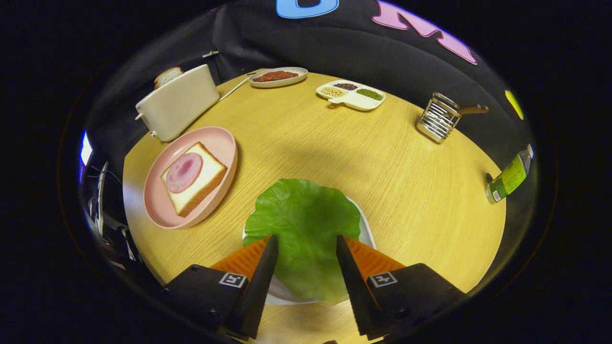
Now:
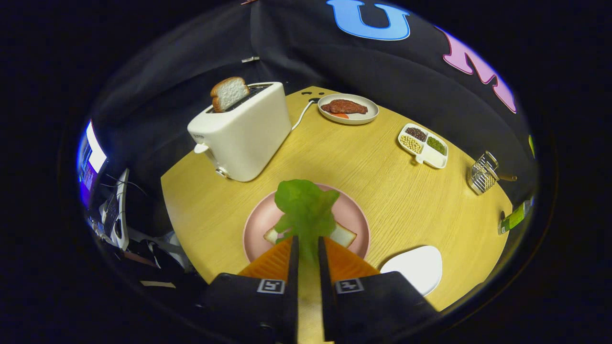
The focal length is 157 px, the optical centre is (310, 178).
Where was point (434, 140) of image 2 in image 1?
[369, 91]
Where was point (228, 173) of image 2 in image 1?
[157, 134]
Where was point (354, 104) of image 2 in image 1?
[284, 72]
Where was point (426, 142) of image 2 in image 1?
[355, 91]
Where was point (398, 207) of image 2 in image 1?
[295, 145]
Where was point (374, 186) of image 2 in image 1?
[271, 128]
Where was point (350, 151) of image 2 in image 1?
[261, 106]
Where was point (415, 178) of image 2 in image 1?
[329, 118]
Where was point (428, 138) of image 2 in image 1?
[360, 89]
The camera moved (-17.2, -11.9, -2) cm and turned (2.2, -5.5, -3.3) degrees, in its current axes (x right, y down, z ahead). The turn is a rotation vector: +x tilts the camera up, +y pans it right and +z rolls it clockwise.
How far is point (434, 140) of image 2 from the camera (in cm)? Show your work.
Match in image 1: (369, 91)
Lens distortion: too large to triangulate
Depth by eye ≈ 35.7 cm
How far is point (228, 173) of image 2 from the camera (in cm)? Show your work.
Match in image 1: (157, 134)
Lens distortion: too large to triangulate
Depth by eye ≈ 29.2 cm
